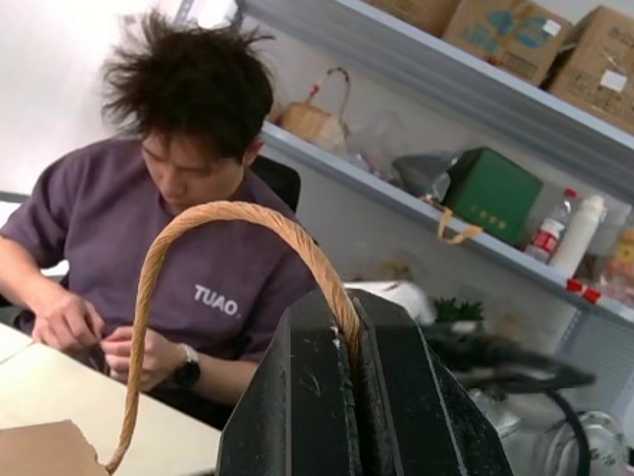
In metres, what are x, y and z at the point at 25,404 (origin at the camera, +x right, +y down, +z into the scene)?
(-0.270, 0.154, 0.500)

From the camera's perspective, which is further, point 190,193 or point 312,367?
point 190,193

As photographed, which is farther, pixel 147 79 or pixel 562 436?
pixel 147 79

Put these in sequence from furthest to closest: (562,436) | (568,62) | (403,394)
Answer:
(568,62), (562,436), (403,394)

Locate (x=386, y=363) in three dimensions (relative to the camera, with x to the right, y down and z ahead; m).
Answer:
(0.009, 0.016, 0.072)

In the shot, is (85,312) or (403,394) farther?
(85,312)

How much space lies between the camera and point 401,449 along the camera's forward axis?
0.060 m

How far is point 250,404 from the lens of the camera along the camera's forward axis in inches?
2.74

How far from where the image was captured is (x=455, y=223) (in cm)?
147.9

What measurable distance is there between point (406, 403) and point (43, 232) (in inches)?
39.47

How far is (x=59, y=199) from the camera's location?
0.929 metres

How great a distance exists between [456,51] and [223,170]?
845 millimetres

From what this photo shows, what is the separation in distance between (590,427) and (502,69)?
135.6 cm

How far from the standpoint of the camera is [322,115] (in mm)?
1539

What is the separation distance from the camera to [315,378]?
67 mm

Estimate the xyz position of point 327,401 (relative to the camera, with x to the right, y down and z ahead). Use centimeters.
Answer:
(0.1, 1.9, 6.4)

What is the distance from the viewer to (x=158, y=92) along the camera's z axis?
764mm

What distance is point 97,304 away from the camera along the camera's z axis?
911mm

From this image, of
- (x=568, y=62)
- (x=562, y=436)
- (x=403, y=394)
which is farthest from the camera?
(x=568, y=62)

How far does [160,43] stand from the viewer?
0.769 metres

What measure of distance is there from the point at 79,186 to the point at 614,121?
1.285m

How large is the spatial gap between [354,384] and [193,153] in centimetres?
75.9
